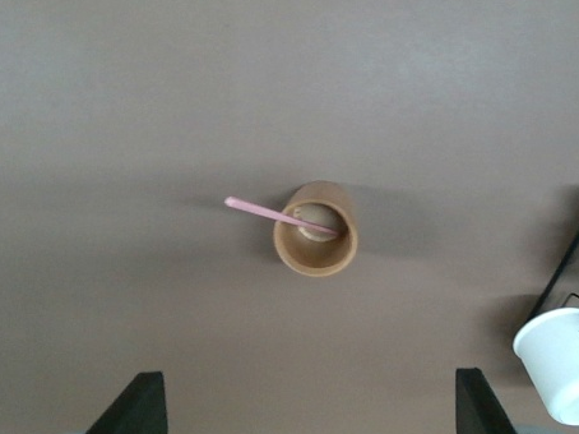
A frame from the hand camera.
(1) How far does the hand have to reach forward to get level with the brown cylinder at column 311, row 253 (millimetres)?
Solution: 385 millimetres
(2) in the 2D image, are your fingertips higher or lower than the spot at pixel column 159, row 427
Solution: higher
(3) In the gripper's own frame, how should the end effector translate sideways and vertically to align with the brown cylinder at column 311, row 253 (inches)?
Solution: left by 0.9 inches / down by 1.9 inches
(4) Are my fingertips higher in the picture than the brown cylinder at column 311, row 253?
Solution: no
